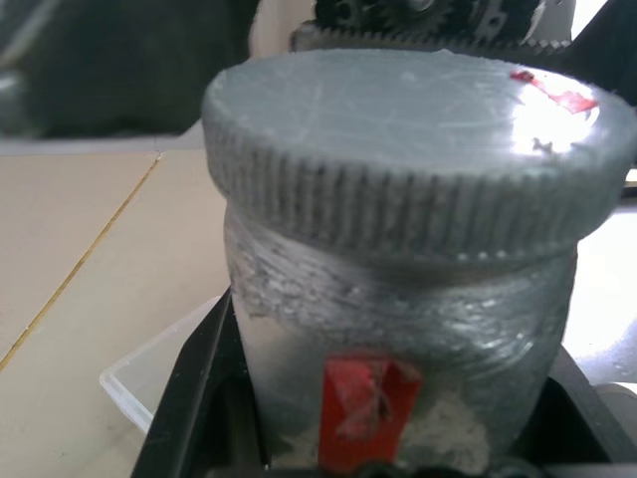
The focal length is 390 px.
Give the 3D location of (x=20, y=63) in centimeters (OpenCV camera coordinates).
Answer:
(-5.4, -3.2, 7.0)

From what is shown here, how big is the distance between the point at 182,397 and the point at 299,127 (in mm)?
43

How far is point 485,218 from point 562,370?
0.116 ft

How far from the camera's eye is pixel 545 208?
4.8 centimetres

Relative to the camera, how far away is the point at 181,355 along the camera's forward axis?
65 millimetres

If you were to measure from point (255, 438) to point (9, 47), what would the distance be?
80 mm

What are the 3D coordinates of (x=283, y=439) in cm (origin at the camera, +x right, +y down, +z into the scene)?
(-0.6, 3.1, 6.1)

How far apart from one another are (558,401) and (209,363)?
0.183 ft

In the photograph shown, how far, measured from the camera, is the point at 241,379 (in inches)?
2.44

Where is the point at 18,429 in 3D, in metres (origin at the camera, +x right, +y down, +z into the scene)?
(-0.180, 0.113, 0.231)

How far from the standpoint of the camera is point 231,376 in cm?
6.2

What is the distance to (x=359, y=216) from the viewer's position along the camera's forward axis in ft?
0.16

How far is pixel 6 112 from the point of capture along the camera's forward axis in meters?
0.07

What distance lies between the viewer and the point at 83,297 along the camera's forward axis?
0.33 metres

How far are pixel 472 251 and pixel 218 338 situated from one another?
0.04 m

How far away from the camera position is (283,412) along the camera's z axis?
0.06m

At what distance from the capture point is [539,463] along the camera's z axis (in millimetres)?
64
